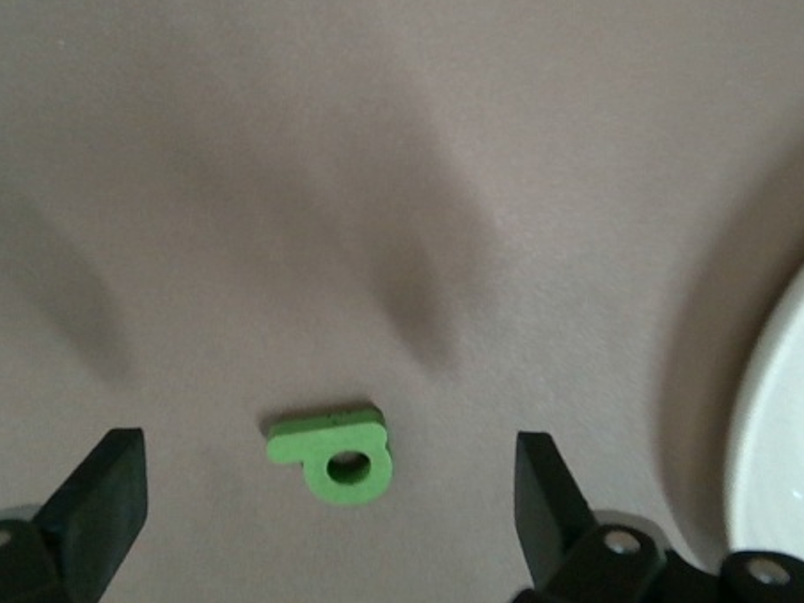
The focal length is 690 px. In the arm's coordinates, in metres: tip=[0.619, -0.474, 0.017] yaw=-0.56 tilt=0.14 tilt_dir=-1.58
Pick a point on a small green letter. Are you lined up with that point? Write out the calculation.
Small green letter: pixel (332, 453)
Going straight down, the gripper lands at: (329, 446)
Error right in the image ≈ 0.002 m
Error up in the image ≈ -0.003 m
Image right, in the arm's axes = (cos(yaw), sin(yaw)) = (cos(-0.56), sin(-0.56)) = (0.847, -0.531)
Image up, in the arm's axes = (-sin(yaw), cos(yaw)) = (0.531, 0.847)
Move = error right · image right + error up · image up = 0.002 · (0.847, -0.531) + (-0.003) · (0.531, 0.847) = (0.000, -0.004) m
New position = tip + move = (0.619, -0.474) + (0.000, -0.004) = (0.619, -0.478) m
Distance to move = √(0.000² + (-0.004)²) = 0.004 m
Lined up (within 0.02 m)? 0.004 < 0.02, so yes
